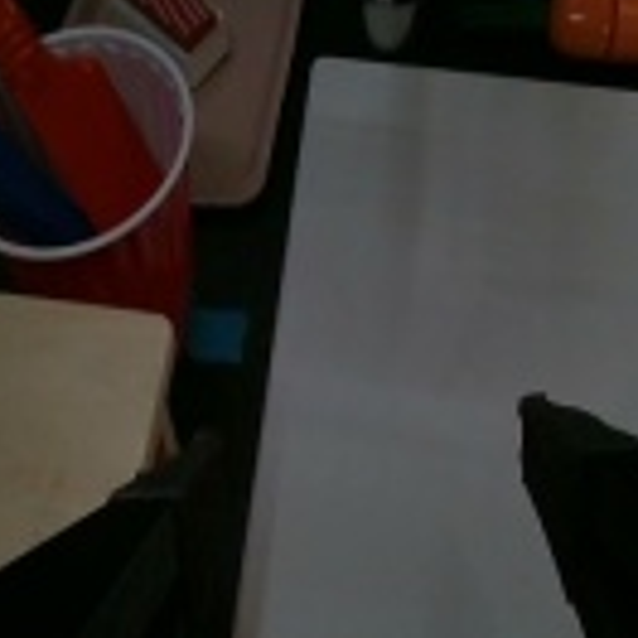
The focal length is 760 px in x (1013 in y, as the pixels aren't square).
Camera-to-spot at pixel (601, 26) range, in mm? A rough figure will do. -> The camera sees the spot at pixel (601, 26) at a depth of 417 millimetres.
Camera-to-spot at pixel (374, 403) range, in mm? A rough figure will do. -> The camera sees the spot at pixel (374, 403) at a depth of 346 millimetres.
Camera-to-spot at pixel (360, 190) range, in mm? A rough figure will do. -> The camera sees the spot at pixel (360, 190) at a depth of 399 millimetres.
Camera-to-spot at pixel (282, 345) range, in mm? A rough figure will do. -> The camera sees the spot at pixel (282, 345) at a depth of 360 millimetres.
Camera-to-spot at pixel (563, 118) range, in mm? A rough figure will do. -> The camera sees the spot at pixel (563, 118) at a depth of 416 millimetres.
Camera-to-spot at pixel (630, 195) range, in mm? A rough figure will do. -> The camera sees the spot at pixel (630, 195) at a depth of 392 millimetres.
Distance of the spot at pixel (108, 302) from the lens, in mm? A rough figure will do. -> From the lens, the spot at pixel (108, 302) is about 287 millimetres away.
